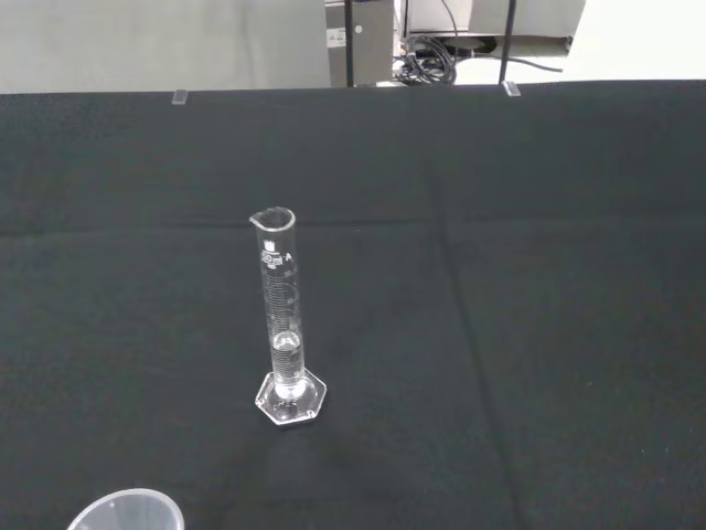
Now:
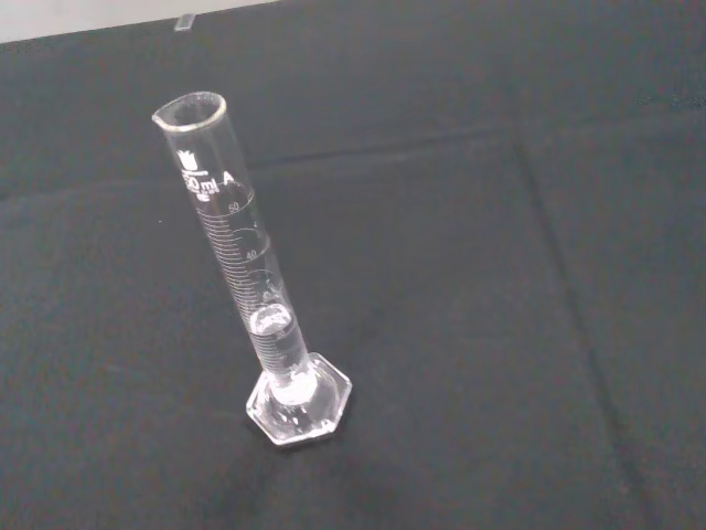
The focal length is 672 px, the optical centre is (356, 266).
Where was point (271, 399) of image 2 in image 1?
[274, 394]
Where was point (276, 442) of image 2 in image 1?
[276, 423]
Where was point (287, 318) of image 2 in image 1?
[296, 340]
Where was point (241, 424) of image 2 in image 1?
[250, 410]
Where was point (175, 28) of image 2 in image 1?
[172, 101]
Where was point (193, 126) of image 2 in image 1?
[275, 229]
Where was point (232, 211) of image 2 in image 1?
[286, 275]
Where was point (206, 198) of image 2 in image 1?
[274, 266]
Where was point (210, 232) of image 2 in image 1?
[269, 286]
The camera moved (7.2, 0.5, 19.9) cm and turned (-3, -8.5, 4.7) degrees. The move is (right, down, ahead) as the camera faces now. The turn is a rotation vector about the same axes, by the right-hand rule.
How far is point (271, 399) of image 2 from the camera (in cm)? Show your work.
In image 1: (274, 394)
Lens distortion: small
With the camera's turn undone = (274, 394) rotated by (3, 8.5, -4.7) degrees = (383, 359)
Shift in x = 383 − 271 = 112 px
Pixels from centre = 383 − 356 = 27 px
Depth = (focal length × move right − pixels from centre × move ahead) ÷ shift = (672 × 7.2 − 27 × 19.9) ÷ 112 = (4838.4 − 537.3) ÷ 112 = 4301.1 ÷ 112 = 38.4 cm
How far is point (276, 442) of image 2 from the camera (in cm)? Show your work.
In image 1: (276, 423)
Lens distortion: small
With the camera's turn undone = (276, 423) rotated by (3, 8.5, -4.7) degrees = (388, 387)
Shift in x = 388 − 276 = 112 px
Pixels from centre = 388 − 356 = 32 px
Depth = (focal length × move right − pixels from centre × move ahead) ÷ shift = (672 × 7.2 − 32 × 19.9) ÷ 112 = (4838.4 − 636.8) ÷ 112 = 4201.6 ÷ 112 = 37.5 cm
